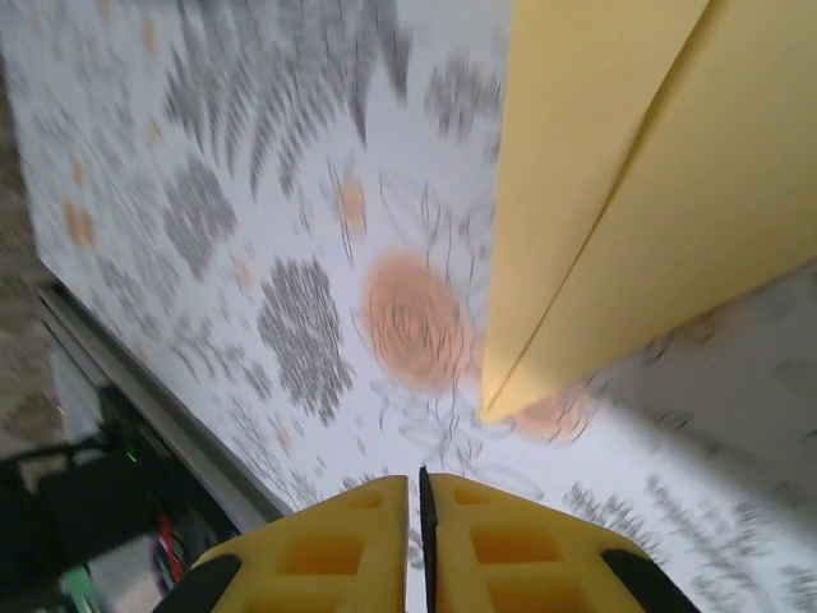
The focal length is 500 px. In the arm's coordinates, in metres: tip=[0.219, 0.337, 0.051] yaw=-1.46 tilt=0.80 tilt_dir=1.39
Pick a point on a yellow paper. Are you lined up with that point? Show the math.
Yellow paper: at (707, 213)
Where the gripper would land if it went straight down: (536, 420)
Offset right in the picture ≈ 0.033 m
Offset up in the picture ≈ 0.051 m
Picture right, in the arm's axes = (cos(yaw), sin(yaw)) = (cos(-1.46), sin(-1.46)) = (0.111, -0.994)
Picture up, in the arm's axes = (-sin(yaw), cos(yaw)) = (0.994, 0.111)
Move = offset right · picture right + offset up · picture up = 0.033 · (0.111, -0.994) + 0.051 · (0.994, 0.111) = (0.054, -0.027) m
New position = tip + move = (0.219, 0.337) + (0.054, -0.027) = (0.273, 0.310) m
Distance to move = √(0.054² + (-0.027)²) = 0.060 m
Lined up (within 0.02 m)? 0.060 ≥ 0.02, so no
